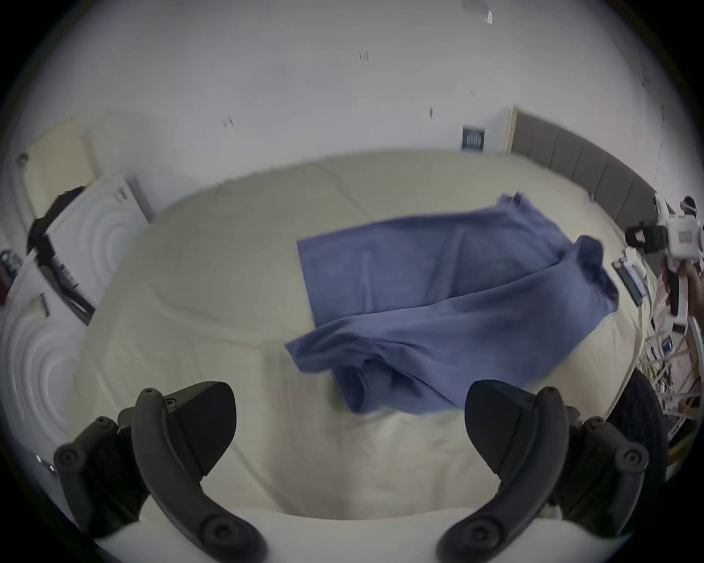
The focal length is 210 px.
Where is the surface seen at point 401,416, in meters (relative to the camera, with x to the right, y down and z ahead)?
(0.048, 0.133, 0.175)

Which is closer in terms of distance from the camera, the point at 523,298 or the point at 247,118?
the point at 523,298

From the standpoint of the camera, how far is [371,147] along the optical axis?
2.943ft

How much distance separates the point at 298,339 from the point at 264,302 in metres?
0.090

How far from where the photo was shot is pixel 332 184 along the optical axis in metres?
0.547

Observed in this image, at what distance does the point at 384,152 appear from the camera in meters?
0.796

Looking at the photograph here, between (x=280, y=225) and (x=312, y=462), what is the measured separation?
1.361 ft

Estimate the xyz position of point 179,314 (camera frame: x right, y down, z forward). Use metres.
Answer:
(-0.297, 0.055, 0.275)

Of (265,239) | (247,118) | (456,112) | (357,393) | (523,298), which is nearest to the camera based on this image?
(357,393)

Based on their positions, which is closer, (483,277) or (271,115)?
(483,277)

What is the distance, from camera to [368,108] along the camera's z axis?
752 mm

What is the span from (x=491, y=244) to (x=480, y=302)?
15.0 cm

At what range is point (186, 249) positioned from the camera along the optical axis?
40.9cm

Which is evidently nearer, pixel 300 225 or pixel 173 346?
pixel 173 346

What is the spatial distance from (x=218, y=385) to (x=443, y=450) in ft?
0.670

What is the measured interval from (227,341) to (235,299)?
0.072 metres

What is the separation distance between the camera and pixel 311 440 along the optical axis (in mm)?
164

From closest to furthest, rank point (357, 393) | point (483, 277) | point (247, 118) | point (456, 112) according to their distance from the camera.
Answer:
point (357, 393), point (483, 277), point (247, 118), point (456, 112)

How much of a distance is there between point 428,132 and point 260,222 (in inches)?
39.36

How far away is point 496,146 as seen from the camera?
938 mm

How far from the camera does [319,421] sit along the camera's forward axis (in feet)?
0.579

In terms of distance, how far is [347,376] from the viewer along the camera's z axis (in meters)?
0.195

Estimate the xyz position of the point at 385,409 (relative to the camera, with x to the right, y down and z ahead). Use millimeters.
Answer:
(33, 126, 181)
